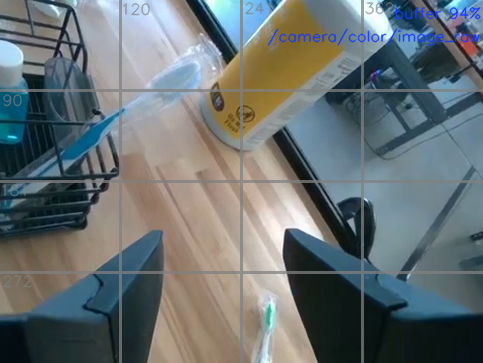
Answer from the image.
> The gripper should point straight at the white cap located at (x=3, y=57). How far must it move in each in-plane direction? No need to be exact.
left: 13 cm; up: 6 cm
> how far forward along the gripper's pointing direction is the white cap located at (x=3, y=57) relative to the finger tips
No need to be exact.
~12 cm
